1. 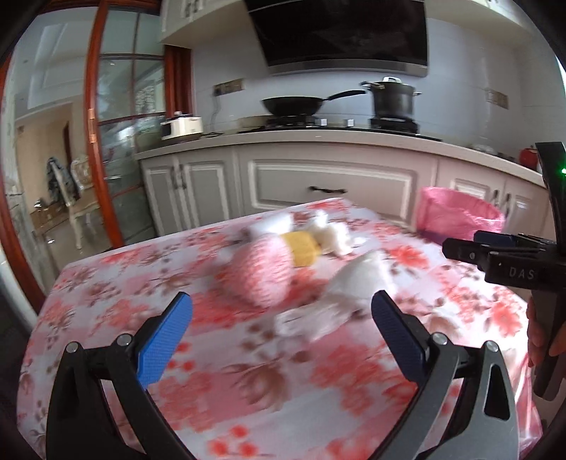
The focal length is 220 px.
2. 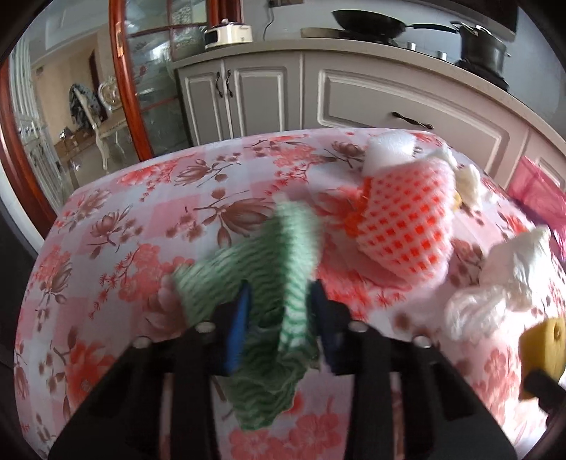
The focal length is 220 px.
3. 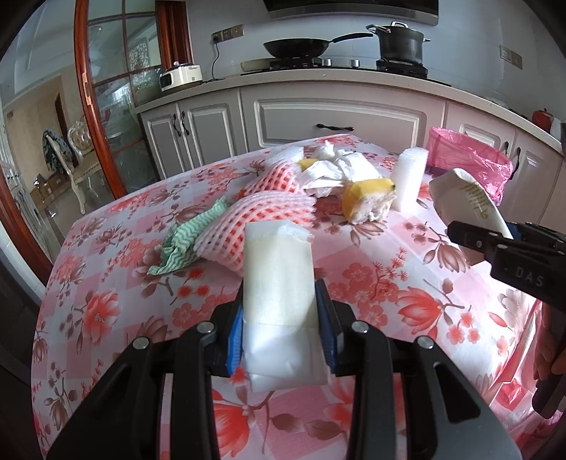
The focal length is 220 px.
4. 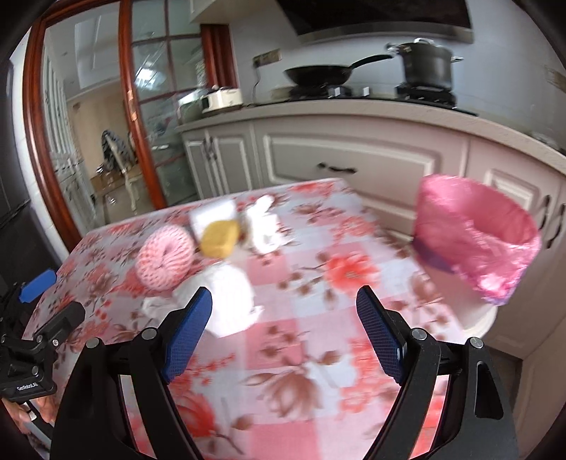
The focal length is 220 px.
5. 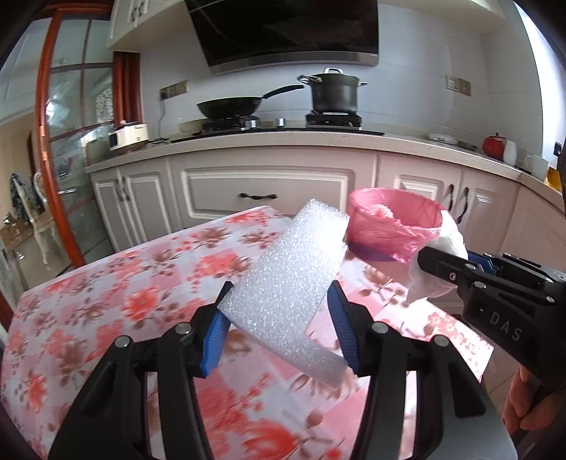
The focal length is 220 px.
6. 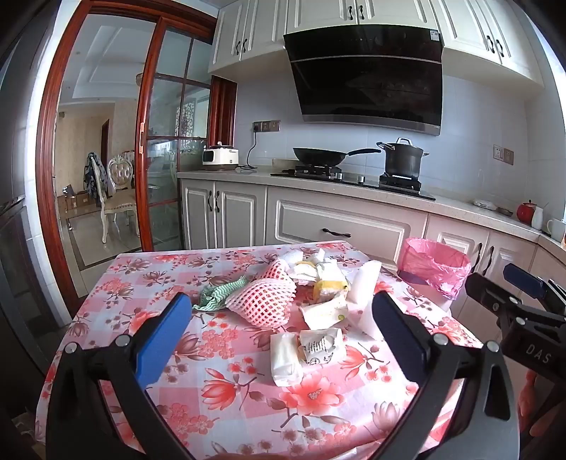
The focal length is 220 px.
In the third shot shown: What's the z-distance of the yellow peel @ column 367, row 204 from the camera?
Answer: 24.2 centimeters
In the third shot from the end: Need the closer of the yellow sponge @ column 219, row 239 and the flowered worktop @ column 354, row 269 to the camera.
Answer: The flowered worktop
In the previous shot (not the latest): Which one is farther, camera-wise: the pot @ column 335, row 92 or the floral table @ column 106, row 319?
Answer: The pot
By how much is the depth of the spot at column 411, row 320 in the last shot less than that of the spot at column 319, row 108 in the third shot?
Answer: 58.5 centimeters
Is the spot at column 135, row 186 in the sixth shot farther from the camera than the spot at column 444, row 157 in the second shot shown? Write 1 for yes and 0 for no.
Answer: 1
